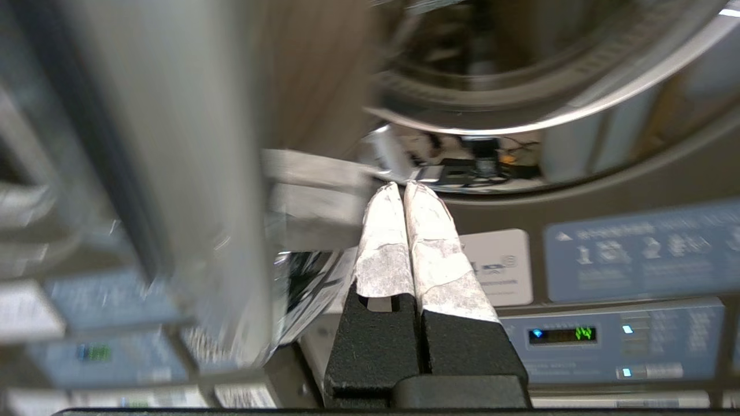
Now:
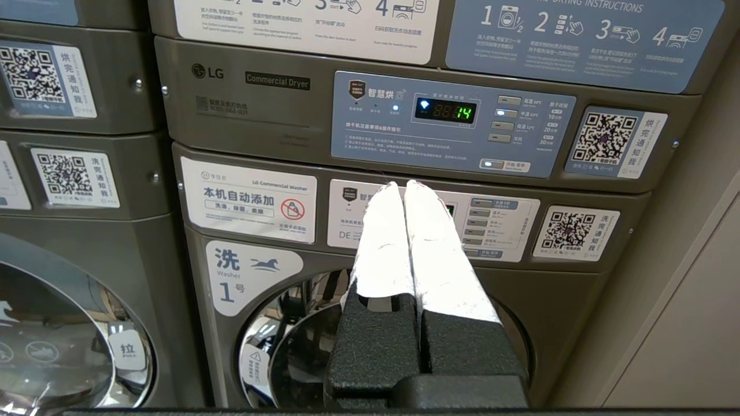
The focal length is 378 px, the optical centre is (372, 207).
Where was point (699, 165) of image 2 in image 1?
out of view
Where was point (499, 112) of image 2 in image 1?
[626, 330]
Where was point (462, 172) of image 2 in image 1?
[598, 382]
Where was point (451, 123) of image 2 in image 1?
[572, 345]
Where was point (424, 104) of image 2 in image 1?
[537, 333]
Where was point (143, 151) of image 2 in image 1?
[291, 377]
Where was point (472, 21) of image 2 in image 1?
[569, 263]
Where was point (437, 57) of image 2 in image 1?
[539, 296]
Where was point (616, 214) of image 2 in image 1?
out of view
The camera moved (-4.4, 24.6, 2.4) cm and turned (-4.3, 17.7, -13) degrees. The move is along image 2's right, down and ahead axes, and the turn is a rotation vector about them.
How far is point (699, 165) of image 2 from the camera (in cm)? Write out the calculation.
Same point in image 1: out of view, so can't triangulate
Estimated depth: about 49.6 cm
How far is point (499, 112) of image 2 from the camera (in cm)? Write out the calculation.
Same point in image 1: (626, 330)
Lens distortion: small
Without the rotation = (626, 330) rotated by (4.3, -17.7, 13) degrees = (454, 320)
Disparity in y = 320 - 112 = 208 px
Pixels from centre = 320 - 207 = 113 px
Depth = (focal length * move down - pixels from centre * move ahead) / disparity = (378 * 24.6 - 113 * 2.4) / 208 = (9298.8 - 271.2) / 208 = 9027.6 / 208 = 43.4 cm
